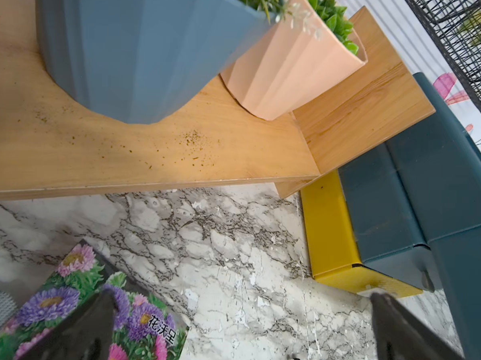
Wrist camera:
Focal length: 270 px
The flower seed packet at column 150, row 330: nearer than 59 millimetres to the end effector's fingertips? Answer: No.
